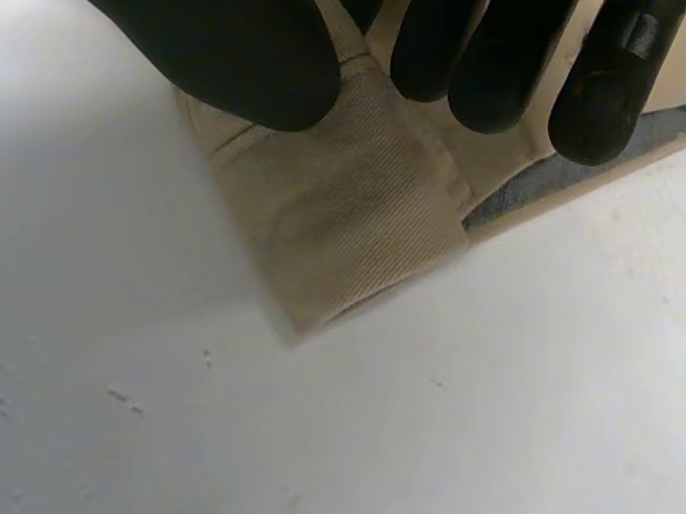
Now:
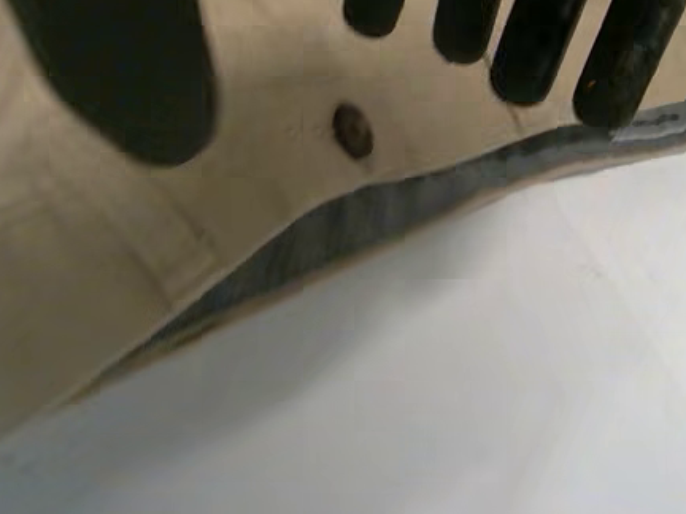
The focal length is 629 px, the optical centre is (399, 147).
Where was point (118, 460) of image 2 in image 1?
[240, 419]
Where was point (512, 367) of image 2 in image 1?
[664, 367]
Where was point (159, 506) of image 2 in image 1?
[283, 481]
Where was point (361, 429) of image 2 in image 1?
[506, 417]
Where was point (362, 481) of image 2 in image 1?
[505, 480]
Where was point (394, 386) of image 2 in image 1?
[542, 371]
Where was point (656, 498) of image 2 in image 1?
out of view
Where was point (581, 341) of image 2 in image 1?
out of view
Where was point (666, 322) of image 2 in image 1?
out of view
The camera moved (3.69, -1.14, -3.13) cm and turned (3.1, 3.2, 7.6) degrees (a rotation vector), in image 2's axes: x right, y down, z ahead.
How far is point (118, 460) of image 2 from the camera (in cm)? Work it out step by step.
In image 1: (240, 419)
Lens distortion: small
Corrected for the turn = (240, 419) rotated by (-3.1, -3.2, -7.6) degrees = (239, 487)
Disparity in x = 239 - 118 = 121 px
Pixels from centre = 239 - 399 = -160 px
Depth = (focal length * move right - pixels from centre * move ahead) / disparity = (629 * 3.69 - (-160) * (-3.13)) / 121 = (2321.01 - 500.8) / 121 = 1820.21 / 121 = 15.0 cm
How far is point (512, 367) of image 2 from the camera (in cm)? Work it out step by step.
In image 1: (664, 367)
Lens distortion: small
Corrected for the turn = (664, 367) rotated by (-3.1, -3.2, -7.6) degrees = (657, 365)
Disparity in x = 657 - 512 = 145 px
Pixels from centre = 657 - 399 = 258 px
Depth = (focal length * move right - pixels from centre * move ahead) / disparity = (629 * 3.69 - 258 * (-3.13)) / 145 = (2321.01 - (-807.54)) / 145 = 3128.55 / 145 = 21.6 cm
